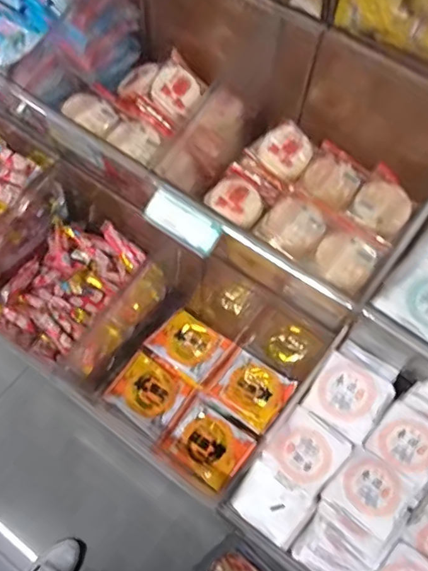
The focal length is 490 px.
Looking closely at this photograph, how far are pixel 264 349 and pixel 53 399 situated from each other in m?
0.792

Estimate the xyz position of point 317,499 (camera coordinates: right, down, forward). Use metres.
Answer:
(0.128, 0.266, 0.588)

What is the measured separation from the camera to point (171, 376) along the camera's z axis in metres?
0.852

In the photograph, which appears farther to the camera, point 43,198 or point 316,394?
point 43,198

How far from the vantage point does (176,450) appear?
0.788 m

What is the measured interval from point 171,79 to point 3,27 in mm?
239

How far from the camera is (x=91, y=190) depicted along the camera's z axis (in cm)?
89.4

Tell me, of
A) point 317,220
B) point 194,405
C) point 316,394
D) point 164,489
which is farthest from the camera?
point 164,489

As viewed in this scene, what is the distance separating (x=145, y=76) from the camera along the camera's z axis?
2.632ft

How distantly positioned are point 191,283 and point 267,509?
0.434m

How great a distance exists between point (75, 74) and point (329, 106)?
39.2 cm

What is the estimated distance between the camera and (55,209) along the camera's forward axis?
2.936ft

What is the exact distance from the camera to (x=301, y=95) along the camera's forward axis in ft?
2.498

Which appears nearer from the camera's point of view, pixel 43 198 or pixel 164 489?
pixel 43 198

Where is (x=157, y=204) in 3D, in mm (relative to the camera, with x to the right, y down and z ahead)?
(-67, -92, 592)

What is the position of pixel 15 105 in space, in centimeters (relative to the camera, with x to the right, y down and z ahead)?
(-35.1, -31.3, 90.6)

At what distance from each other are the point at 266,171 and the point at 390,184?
17.7cm

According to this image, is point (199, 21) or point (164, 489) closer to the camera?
point (199, 21)

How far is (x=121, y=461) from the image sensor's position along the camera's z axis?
1.409 m

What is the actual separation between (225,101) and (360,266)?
1.020 ft

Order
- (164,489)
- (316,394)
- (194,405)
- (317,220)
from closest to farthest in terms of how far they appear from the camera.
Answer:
(316,394) → (317,220) → (194,405) → (164,489)

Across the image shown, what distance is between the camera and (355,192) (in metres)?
0.722

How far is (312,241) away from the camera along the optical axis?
2.295ft
